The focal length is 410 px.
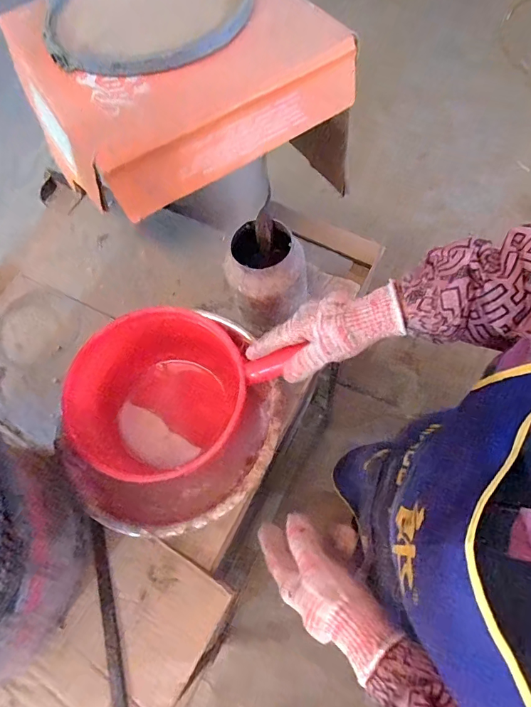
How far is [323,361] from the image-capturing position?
0.428 meters

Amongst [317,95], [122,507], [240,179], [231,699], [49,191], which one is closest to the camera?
[122,507]

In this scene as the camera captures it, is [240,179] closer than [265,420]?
No

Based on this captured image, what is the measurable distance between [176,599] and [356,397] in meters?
0.963

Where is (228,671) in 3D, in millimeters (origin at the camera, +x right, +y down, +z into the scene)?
(-98, 847, 1099)

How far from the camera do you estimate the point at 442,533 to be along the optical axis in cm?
27.1

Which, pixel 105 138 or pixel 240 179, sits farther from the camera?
pixel 240 179

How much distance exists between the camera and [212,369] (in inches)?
23.31

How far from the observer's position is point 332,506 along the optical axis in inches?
47.63

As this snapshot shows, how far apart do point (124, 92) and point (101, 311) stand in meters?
0.316

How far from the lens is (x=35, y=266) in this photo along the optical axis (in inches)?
28.01

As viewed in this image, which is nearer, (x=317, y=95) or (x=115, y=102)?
(x=115, y=102)

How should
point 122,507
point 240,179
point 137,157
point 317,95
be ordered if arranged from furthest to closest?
point 240,179
point 317,95
point 137,157
point 122,507

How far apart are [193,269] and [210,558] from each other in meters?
0.440

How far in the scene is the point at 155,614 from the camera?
490mm

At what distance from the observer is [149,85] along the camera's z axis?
566 millimetres

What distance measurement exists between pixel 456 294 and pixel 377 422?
102.4 centimetres

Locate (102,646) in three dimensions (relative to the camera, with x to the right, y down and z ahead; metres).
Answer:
(-0.191, 0.345, 0.484)

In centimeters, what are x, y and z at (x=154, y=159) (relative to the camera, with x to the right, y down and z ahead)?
(-15.1, -26.3, 55.9)

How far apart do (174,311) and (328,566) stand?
13.25 inches

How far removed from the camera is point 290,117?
0.602 meters

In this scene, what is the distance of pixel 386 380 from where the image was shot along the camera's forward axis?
140.4 centimetres

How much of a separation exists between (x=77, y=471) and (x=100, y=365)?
5.18 inches
